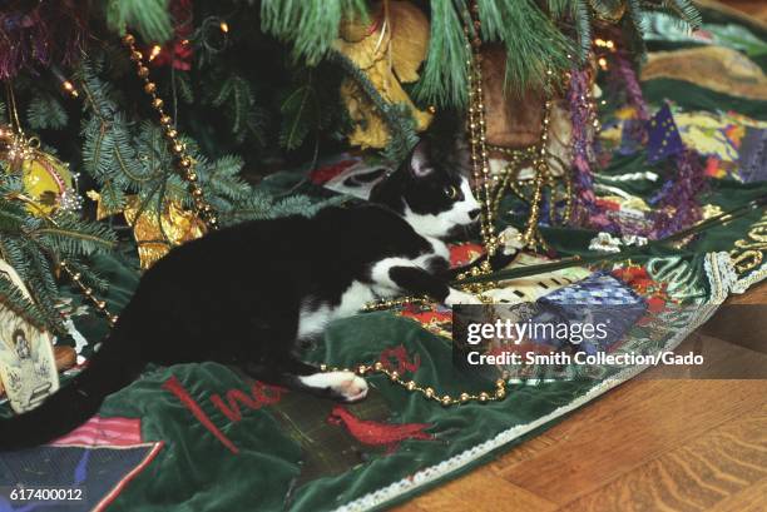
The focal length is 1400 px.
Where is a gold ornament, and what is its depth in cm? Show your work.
Location: (156, 227)
Edge pixels: (97, 212), (199, 237)
Apparent size = √((199 - 97)² + (237 - 212)²) = 105 px
Physical size ≈ 12.0 cm
Distance = focal length × physical size / apparent size = 1400 × 12.0 / 105 = 160.0 cm
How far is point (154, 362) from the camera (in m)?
1.409
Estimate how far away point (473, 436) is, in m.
1.341
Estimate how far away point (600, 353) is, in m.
1.450
